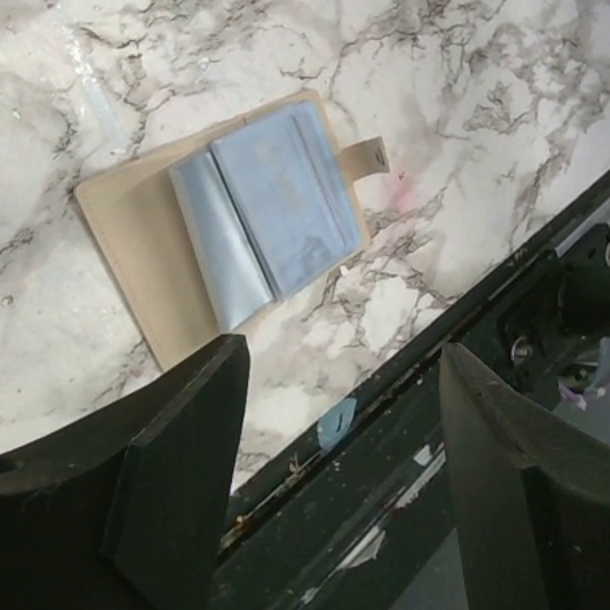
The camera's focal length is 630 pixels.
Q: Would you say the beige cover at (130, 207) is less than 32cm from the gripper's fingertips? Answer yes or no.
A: yes
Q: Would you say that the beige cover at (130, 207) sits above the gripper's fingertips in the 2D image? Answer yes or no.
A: yes
